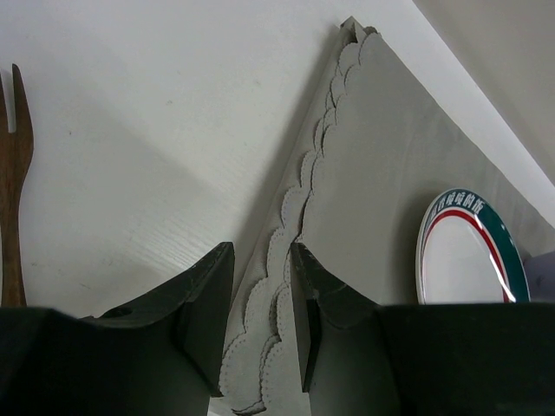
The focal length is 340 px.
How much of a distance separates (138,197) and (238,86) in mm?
114

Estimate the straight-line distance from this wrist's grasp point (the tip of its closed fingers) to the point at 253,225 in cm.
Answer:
8.2

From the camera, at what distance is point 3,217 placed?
153 mm

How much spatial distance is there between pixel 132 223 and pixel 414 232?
24.5 centimetres

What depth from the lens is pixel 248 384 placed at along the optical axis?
17.9 centimetres

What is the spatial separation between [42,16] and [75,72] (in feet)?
0.113

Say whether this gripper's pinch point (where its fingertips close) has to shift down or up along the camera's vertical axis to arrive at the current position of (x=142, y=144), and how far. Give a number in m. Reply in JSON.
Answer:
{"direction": "up", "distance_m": 0.057}

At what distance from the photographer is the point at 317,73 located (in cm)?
30.1

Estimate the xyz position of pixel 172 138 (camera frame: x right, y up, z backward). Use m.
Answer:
(-0.068, 0.047, -0.212)

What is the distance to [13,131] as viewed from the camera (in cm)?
16.4

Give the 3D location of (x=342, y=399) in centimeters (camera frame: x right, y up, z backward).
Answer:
(1.2, -3.4, -6.2)

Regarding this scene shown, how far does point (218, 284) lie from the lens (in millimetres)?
114

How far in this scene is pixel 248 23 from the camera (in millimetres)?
269

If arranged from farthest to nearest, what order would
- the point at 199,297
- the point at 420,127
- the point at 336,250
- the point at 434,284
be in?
the point at 420,127
the point at 434,284
the point at 336,250
the point at 199,297

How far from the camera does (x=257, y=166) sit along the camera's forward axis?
243mm

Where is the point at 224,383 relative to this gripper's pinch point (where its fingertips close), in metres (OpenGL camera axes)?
(-0.022, -0.070, -0.021)

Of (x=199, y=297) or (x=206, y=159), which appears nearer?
(x=199, y=297)

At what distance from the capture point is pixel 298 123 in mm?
275

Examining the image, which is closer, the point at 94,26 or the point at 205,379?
the point at 205,379

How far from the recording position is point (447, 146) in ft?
1.205

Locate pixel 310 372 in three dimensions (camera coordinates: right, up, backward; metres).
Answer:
(0.008, -0.042, -0.088)

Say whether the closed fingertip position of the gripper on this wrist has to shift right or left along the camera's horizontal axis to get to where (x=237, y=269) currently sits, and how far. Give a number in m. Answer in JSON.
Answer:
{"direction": "left", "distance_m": 0.021}

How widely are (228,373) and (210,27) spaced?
0.764ft

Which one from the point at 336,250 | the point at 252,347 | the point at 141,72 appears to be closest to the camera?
the point at 252,347

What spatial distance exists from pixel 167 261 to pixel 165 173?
0.053 metres

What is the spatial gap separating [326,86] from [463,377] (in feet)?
0.901
